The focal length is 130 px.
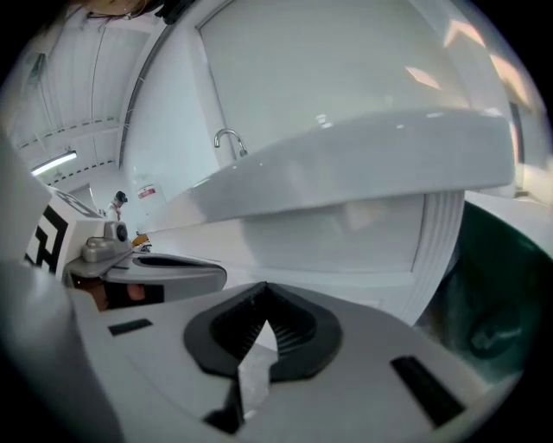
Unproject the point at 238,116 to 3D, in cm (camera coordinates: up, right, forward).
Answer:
(65.9, -22.6, 68.9)

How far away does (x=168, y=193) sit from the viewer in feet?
3.800

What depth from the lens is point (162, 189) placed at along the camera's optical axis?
3.907 ft

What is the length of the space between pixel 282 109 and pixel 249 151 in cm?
32.2

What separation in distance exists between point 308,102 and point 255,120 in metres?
0.324

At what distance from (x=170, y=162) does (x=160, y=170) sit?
0.302m

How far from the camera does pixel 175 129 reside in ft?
2.508

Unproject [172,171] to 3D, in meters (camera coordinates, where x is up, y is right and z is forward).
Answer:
(0.445, -0.940, 0.984)

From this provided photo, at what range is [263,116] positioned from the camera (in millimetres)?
638

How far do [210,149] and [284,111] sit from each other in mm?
495

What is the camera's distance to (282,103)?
22.37 inches

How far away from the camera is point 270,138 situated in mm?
681

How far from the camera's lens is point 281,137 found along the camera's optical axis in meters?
0.654

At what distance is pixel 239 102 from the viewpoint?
64.5 cm

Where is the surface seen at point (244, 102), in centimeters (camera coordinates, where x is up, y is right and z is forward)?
(72.5, -18.2, 63.5)

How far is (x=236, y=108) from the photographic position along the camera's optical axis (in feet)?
2.199
